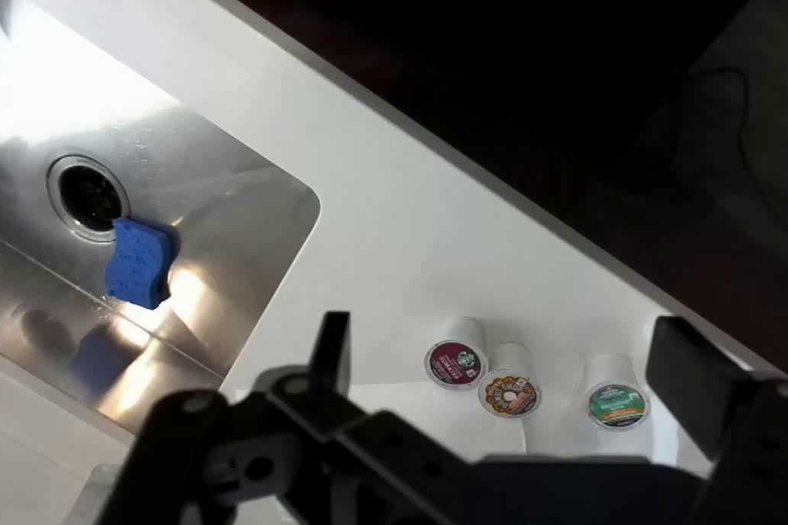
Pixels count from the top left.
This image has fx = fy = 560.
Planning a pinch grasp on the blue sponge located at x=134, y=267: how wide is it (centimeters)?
It measures about 7.8 cm.
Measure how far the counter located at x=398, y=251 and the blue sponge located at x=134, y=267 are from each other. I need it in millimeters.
Close to 431 mm.
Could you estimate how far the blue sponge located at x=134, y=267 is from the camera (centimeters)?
It's roughly 71.9 cm from the lens.
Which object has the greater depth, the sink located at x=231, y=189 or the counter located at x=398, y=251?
The farther one is the sink.
